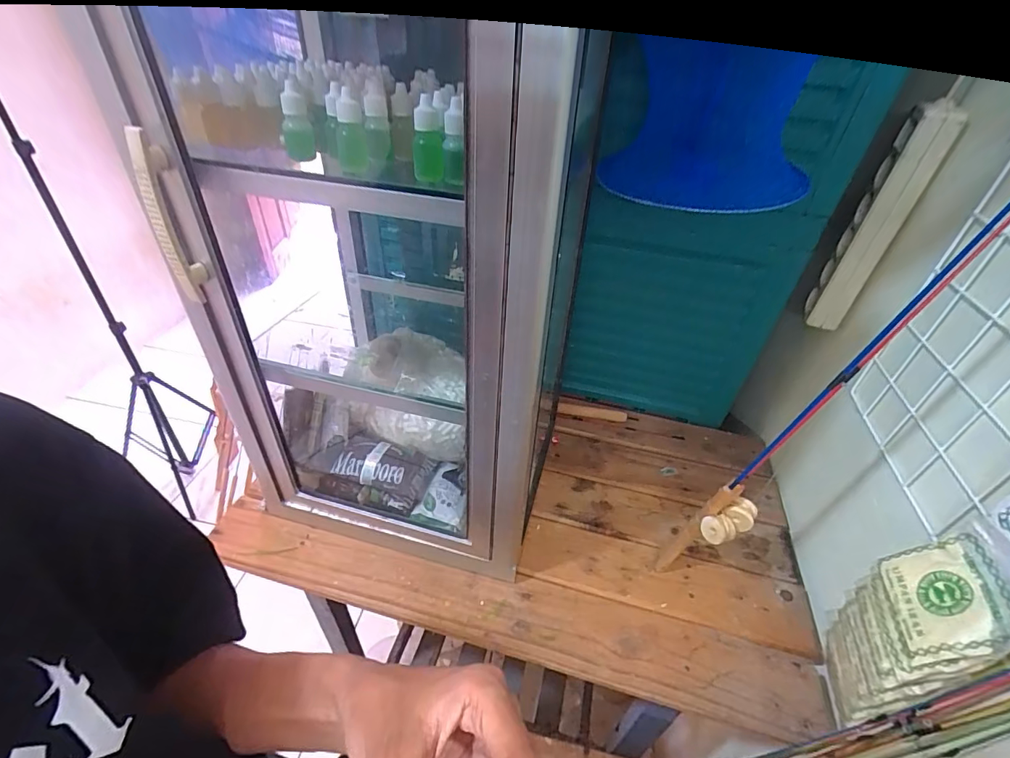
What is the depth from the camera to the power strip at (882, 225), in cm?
58.4
